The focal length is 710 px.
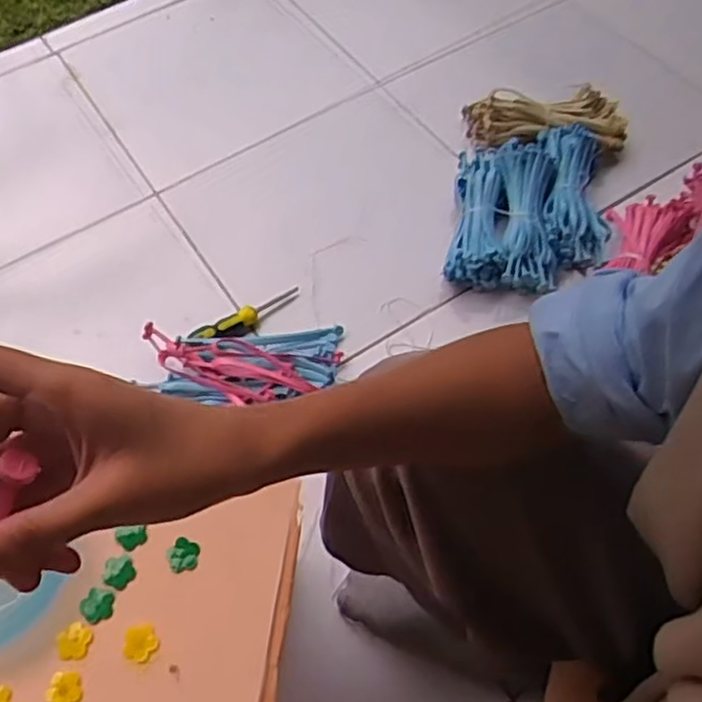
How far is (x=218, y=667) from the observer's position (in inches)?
18.68

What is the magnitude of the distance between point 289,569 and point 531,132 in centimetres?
71.6

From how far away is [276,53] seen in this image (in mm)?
1270

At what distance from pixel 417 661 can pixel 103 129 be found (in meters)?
0.888

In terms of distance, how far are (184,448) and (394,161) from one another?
0.943 meters

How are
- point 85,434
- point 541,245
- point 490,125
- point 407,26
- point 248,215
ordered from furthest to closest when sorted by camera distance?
1. point 407,26
2. point 248,215
3. point 490,125
4. point 541,245
5. point 85,434

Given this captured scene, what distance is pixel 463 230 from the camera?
2.900 ft

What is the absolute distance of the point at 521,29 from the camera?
1141 millimetres

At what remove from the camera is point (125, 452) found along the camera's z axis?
0.251 meters

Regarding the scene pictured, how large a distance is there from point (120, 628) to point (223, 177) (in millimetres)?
740

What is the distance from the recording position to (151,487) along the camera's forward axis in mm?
253

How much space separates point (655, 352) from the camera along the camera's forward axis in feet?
1.038

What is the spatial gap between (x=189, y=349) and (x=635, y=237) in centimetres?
55.5

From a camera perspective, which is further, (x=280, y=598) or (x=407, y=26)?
(x=407, y=26)

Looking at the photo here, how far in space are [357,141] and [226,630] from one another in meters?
0.807

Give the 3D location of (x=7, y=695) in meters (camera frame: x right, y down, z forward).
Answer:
(-0.225, 0.226, 0.469)

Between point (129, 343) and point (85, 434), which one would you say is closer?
point (85, 434)

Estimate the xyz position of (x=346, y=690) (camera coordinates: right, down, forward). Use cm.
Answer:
(-0.5, 32.8, 68.9)

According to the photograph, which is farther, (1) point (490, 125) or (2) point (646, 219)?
(1) point (490, 125)

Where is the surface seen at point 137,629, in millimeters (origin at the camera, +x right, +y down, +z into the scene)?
(-146, 190, 488)

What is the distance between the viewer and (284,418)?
291 millimetres

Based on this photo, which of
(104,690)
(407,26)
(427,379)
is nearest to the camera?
(427,379)

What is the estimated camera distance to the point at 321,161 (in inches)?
43.55
